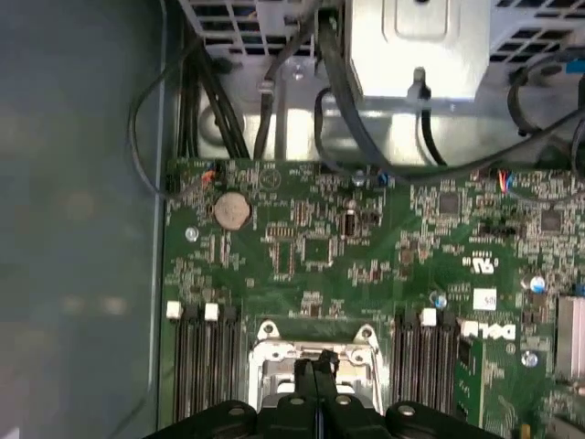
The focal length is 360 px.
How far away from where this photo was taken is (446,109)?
0.720 ft

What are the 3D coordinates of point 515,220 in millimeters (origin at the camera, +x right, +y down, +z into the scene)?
(128, -2, 204)

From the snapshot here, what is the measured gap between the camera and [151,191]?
0.196m

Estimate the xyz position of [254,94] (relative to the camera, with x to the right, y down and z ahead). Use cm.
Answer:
(-2.3, -8.1, 22.7)

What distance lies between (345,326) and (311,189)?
0.263 feet

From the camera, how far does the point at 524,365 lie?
0.204m

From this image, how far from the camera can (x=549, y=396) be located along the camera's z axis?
0.204m

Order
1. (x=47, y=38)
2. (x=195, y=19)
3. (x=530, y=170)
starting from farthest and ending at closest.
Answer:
(x=530, y=170) → (x=195, y=19) → (x=47, y=38)

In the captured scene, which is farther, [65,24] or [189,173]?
[189,173]

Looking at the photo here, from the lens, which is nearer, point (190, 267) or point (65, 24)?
point (65, 24)

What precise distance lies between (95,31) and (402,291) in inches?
7.51

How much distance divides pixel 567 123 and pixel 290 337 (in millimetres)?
185

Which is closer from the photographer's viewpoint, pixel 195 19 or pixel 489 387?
pixel 195 19

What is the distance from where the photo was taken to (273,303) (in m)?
0.208

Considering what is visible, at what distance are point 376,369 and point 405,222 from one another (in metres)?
0.084

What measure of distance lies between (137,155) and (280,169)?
0.250 ft

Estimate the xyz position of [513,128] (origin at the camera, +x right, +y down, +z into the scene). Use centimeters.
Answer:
(13.5, -5.8, 21.8)

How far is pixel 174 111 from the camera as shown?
21.8 cm

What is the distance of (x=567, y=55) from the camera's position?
0.190 metres

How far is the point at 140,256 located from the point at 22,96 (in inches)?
3.95

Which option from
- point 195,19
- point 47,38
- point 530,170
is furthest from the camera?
point 530,170

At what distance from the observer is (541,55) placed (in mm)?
199

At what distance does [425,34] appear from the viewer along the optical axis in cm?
12.5
